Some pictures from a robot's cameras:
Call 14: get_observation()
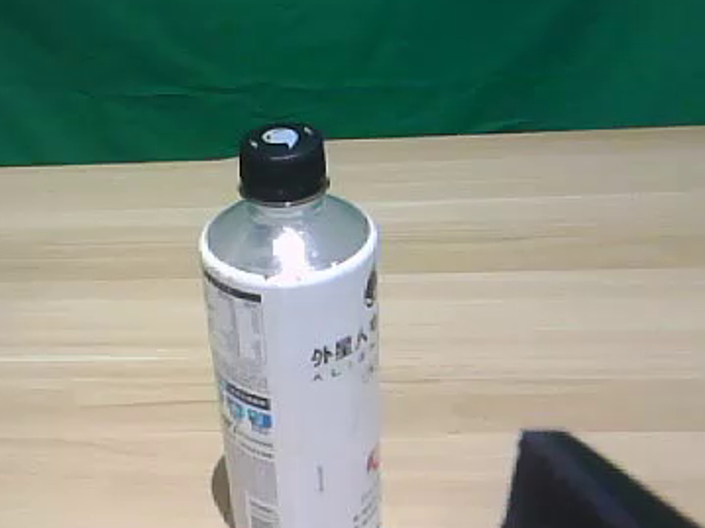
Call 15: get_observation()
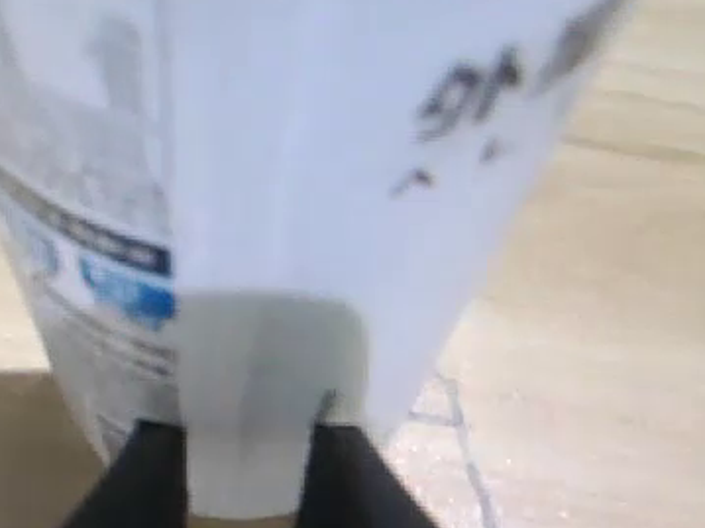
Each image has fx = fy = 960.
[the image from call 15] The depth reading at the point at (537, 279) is 7.8in.
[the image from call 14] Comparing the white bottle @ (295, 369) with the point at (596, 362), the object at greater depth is the point at (596, 362).
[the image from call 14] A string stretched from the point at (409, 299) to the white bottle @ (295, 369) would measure 9.4in.
